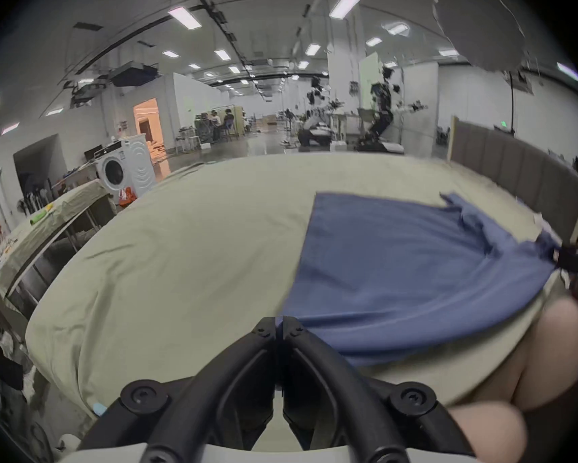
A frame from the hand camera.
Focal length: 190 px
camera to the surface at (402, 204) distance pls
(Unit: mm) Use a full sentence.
The surface at (402, 204) has a depth from the camera of 444 millimeters.
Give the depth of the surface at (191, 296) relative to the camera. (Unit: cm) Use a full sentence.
Relative to the camera, the surface at (191, 296) sits at a depth of 23.3 centimeters.
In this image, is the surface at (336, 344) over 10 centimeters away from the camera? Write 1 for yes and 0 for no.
1
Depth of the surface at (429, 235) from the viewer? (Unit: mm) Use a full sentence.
The estimated depth of the surface at (429, 235) from the camera is 322 millimeters.
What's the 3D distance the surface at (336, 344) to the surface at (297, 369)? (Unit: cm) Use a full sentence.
The straight-line distance between the surface at (336, 344) and the surface at (297, 369) is 8.5 centimeters.
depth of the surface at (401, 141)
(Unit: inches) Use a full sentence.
The surface at (401, 141) has a depth from the camera of 122.3 inches.
